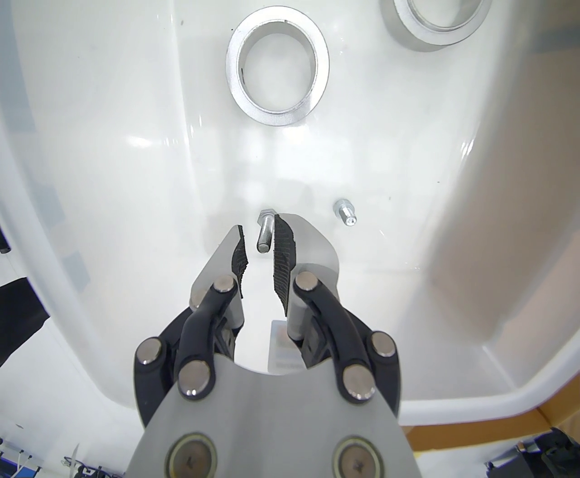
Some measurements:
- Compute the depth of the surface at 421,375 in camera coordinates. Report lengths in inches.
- The surface at 421,375 sits about 4.1 inches away.
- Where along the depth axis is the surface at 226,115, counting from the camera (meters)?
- It's about 0.124 meters away.
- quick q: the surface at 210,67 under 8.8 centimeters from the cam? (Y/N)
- N
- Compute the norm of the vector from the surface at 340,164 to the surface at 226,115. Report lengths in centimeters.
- Estimated: 7.4 centimeters.
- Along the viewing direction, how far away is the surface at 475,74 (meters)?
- It's 0.108 meters away.
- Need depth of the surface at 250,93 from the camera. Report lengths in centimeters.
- About 11.8 centimeters.
